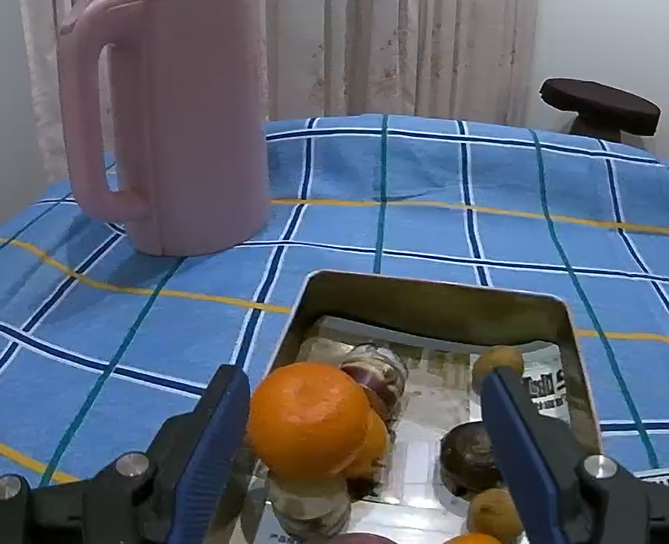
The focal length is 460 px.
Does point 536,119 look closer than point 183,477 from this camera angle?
No

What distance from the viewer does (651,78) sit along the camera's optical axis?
6.340 feet

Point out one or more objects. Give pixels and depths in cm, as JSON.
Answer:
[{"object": "large orange", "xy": [310, 429], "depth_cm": 15.4}, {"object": "rectangular metal tin", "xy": [433, 286], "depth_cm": 25.2}, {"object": "pink lidded kettle", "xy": [179, 122], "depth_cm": 30.6}]

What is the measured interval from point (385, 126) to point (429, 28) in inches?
52.48

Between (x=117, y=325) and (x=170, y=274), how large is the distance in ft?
0.21

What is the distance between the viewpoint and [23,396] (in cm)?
22.0

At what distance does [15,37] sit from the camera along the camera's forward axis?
2.017 feet

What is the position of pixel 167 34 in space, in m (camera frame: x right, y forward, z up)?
(-0.115, 0.267, 0.159)

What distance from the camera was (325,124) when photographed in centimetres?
45.8

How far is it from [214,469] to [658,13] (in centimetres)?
278.3

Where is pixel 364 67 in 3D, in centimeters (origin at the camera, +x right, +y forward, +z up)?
(9.1, 135.7, 64.7)

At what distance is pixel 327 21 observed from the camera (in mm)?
1173

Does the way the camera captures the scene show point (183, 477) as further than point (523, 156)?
No

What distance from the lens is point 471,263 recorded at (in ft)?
1.14

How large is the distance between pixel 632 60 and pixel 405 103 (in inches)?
61.33

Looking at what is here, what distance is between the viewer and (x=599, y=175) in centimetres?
39.7

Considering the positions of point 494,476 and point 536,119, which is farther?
point 536,119

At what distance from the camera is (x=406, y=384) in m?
0.25
